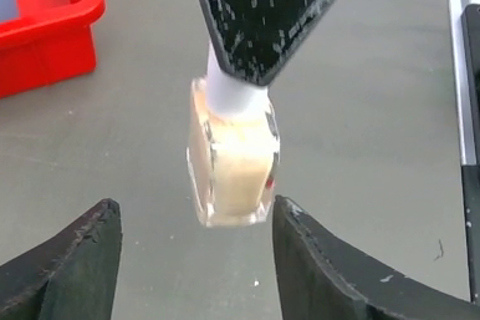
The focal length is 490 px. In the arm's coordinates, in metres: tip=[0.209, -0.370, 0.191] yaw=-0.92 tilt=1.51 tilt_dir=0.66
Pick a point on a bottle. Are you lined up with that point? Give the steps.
Bottle: pixel (233, 141)
Where the gripper would land, going straight down: (194, 210)
Offset right in the image ≈ 0.011 m
Offset up in the image ≈ 0.001 m
Image right, in the arm's axes = (cos(yaw), sin(yaw)) = (cos(-0.92), sin(-0.92)) = (0.606, -0.796)
Image up, in the arm's axes = (-sin(yaw), cos(yaw)) = (0.796, 0.606)
Move = offset right * image right + offset up * image up = 0.011 * (0.606, -0.796) + 0.001 * (0.796, 0.606) = (0.007, -0.008) m
Goal = tip + move = (0.209, -0.370) + (0.007, -0.008) = (0.216, -0.378) m
Length of the move = sqrt(0.007^2 + (-0.008)^2) = 0.011 m
Lined up (within 0.02 m)? 0.011 < 0.02, so yes
